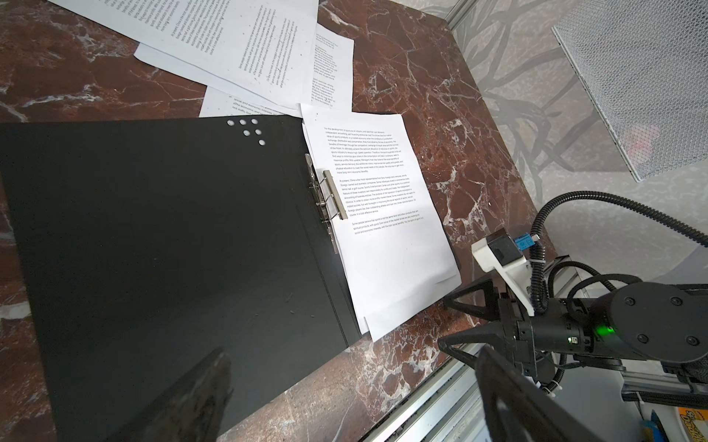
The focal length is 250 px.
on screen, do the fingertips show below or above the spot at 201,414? above
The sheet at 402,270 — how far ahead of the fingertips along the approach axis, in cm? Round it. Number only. 24
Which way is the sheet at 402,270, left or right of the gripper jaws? right
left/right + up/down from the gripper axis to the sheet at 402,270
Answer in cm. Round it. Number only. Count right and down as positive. (8, 15)
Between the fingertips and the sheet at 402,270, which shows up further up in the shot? the sheet at 402,270
